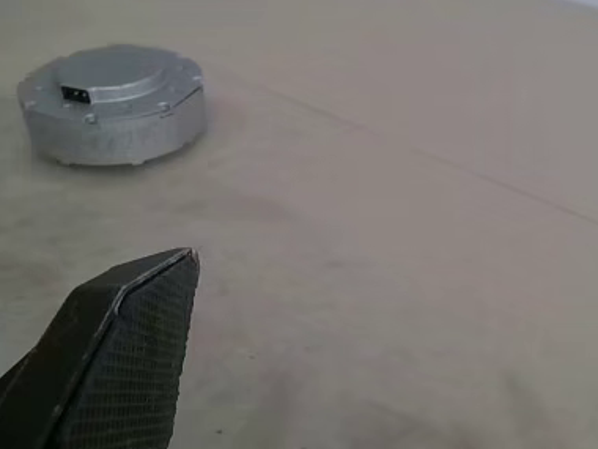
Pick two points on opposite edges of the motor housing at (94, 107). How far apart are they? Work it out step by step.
Real size ≈ 8.7 cm
Opposite edges: (22, 115), (204, 96)
Size in pixels = √((204 - 22)² + (115 - 96)²) = 183 px
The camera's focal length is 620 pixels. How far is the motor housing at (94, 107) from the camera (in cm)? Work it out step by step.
Depth = focal length · real size / size in pixels = 620 · 8.7 / 183 = 29.5 cm
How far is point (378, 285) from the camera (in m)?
0.247
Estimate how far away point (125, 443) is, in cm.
7.1
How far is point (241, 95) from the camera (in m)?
0.387
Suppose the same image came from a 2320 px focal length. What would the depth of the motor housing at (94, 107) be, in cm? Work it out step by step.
Depth = focal length · real size / size in pixels = 2320 · 8.7 / 183 = 110.3 cm
